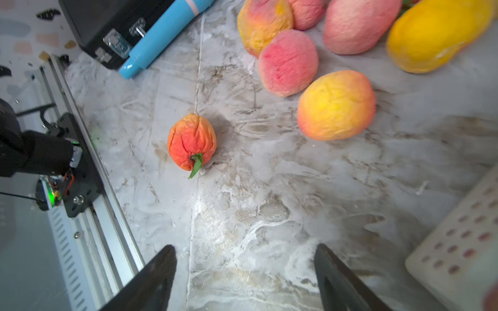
In the wrist camera image, what side-to-side and up-down translation aligns the tool tip with the orange peach seen at [336, 107]?
a. left by 0.081 m, up by 0.053 m
b. left by 0.081 m, down by 0.053 m
c. right by 0.081 m, up by 0.053 m
d. right by 0.081 m, down by 0.053 m
Answer: c.
Along the gripper's pointing direction, how far is the fingertip plane from the orange peach seen at [336, 107]?
a. 0.097 m
b. 0.057 m
Answer: a.
